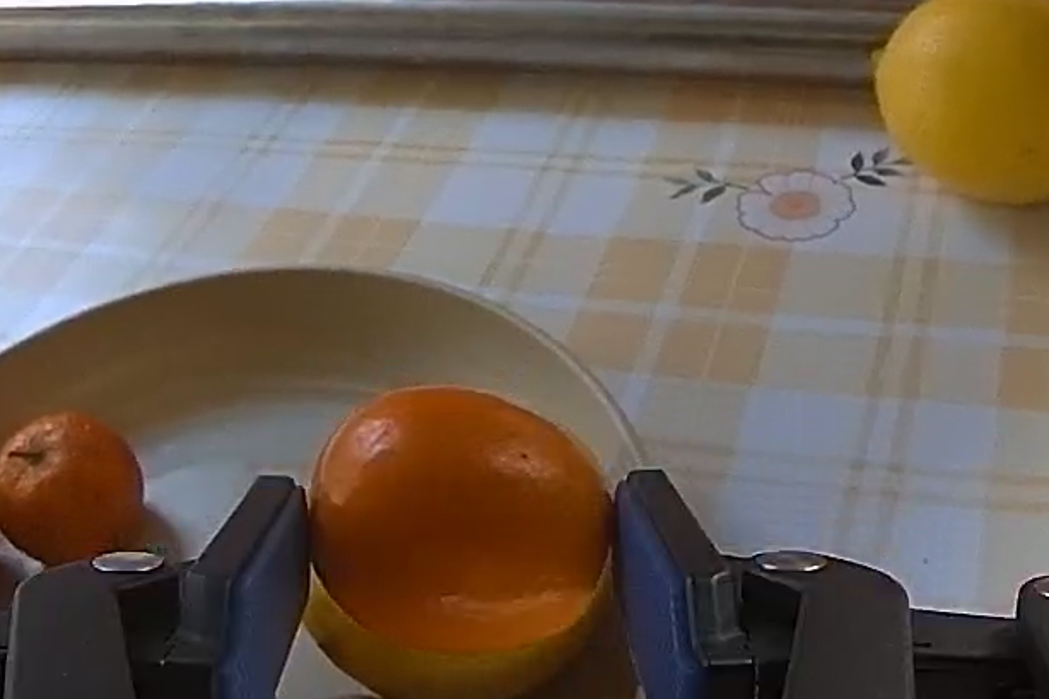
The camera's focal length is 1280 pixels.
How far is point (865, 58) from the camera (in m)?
0.351
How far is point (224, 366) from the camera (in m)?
0.308
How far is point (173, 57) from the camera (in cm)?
46.5
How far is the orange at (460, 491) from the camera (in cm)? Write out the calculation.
Actual size ~ 3.0 cm
Edges: (460, 388), (460, 653)
Size in pixels = 653 - 388 = 265 px
Depth = focal length * actual size / size in pixels = 1280 * 3.0 / 265 = 14.5 cm
